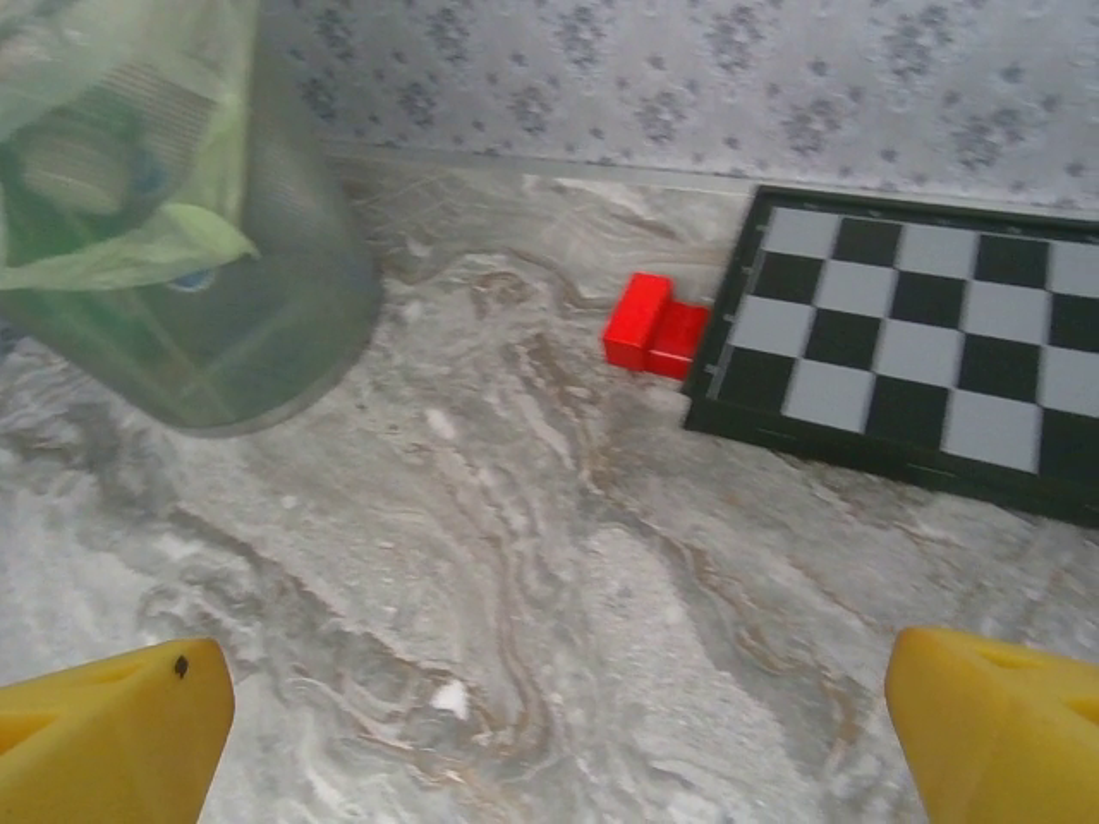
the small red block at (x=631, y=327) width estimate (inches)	1.2
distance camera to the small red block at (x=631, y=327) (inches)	17.1
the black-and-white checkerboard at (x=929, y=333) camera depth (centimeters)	37.4
